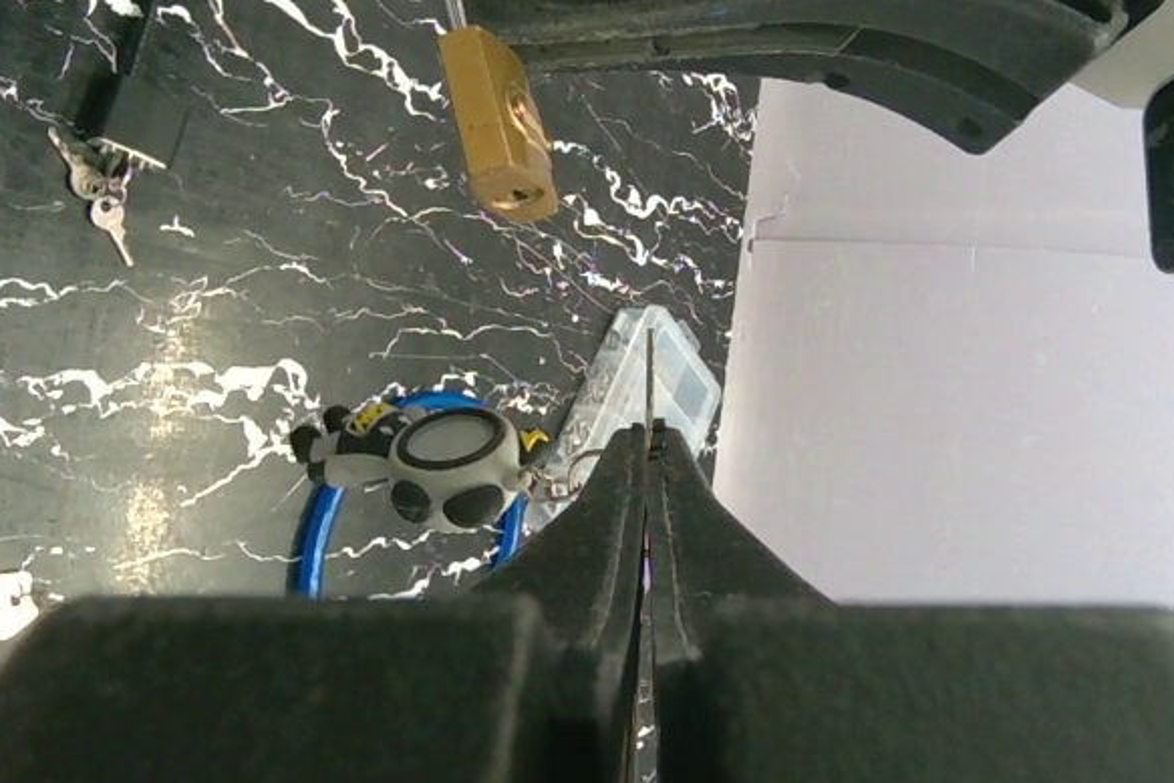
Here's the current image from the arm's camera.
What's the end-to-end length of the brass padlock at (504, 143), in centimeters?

Roughly 3.5 cm.

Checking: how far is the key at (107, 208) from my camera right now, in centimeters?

Roughly 38.8 cm.

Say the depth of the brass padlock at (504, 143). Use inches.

Roughly 5.7 in.

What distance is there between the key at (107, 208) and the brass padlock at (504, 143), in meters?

Roughly 0.329 m.

